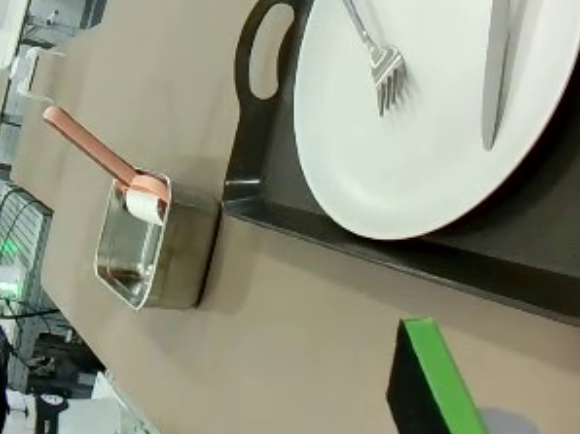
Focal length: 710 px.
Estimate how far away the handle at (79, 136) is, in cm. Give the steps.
True span ~ 10.9 cm
Edge pixels: (45, 109), (133, 180)
Apparent span = sqrt((133 - 45)**2 + (180 - 109)**2) = 113 px
Distance = focal length * true span / apparent span = 710 * 10.9 / 113 = 68.5 cm
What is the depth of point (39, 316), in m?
2.132
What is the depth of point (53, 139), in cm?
235.6
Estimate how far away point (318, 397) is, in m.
0.450
